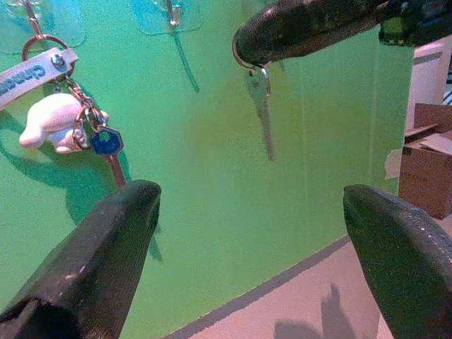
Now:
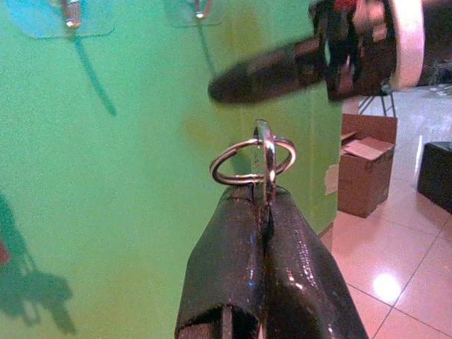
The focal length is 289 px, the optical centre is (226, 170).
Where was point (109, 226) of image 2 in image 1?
[190, 180]
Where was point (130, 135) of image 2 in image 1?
[209, 108]
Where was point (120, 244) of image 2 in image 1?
[197, 196]
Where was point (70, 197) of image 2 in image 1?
[164, 154]
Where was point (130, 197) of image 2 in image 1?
[207, 159]
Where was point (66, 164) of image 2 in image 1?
[164, 128]
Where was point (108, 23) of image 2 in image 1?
[198, 20]
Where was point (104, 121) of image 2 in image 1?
[191, 96]
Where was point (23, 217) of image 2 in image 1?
[135, 165]
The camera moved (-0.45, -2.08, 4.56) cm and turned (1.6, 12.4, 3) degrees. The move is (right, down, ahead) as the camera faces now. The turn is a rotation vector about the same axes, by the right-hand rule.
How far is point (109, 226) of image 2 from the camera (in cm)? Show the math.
Same point in image 1: (190, 180)
Lens distortion: small
With the camera's turn undone = (190, 180) rotated by (-1.6, -12.4, -3) degrees = (124, 193)
Disparity in y = 193 - 226 = -33 px
Pixels from centre = 193 - 170 = 23 px
Depth = (focal length * move down - pixels from centre * move ahead) / disparity = (289 * (-2.08) - 23 * 4.56) / (-33) = (-601.12 - 104.88) / (-33) = -706 / (-33) = 21.4 cm
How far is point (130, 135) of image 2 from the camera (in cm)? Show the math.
Same point in image 1: (209, 108)
Lens distortion: small
With the camera's turn undone = (209, 108) rotated by (-1.6, -12.4, -3) degrees = (142, 117)
Disparity in y = 117 - 135 = -18 px
Pixels from centre = 117 - 170 = -53 px
Depth = (focal length * move down - pixels from centre * move ahead) / disparity = (289 * (-2.08) - (-53) * 4.56) / (-18) = (-601.12 - (-241.68)) / (-18) = -359.44 / (-18) = 20.0 cm
